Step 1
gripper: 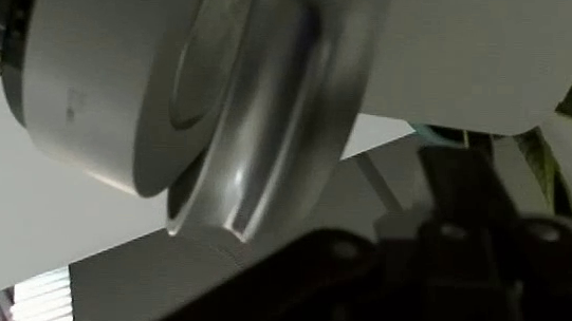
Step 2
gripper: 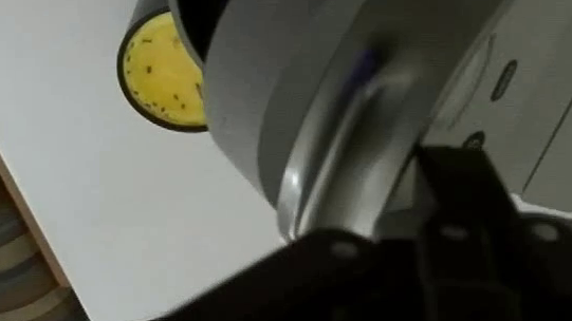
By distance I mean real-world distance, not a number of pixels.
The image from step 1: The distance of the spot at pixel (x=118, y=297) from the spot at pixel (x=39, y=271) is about 52.4 cm.
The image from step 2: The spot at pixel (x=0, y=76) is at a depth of 59.9 cm.
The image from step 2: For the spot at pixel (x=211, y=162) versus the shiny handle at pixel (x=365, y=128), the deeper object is the spot at pixel (x=211, y=162).
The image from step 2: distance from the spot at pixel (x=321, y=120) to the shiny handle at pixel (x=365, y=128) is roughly 1.2 cm
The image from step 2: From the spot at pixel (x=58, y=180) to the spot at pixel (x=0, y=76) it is 10.2 cm.
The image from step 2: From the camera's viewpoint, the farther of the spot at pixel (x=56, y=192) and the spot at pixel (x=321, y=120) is the spot at pixel (x=56, y=192).
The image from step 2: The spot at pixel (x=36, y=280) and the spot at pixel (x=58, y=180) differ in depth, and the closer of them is the spot at pixel (x=58, y=180).
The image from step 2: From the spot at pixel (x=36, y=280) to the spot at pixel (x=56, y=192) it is 16.7 cm.
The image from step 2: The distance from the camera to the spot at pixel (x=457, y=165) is 15.7 cm.
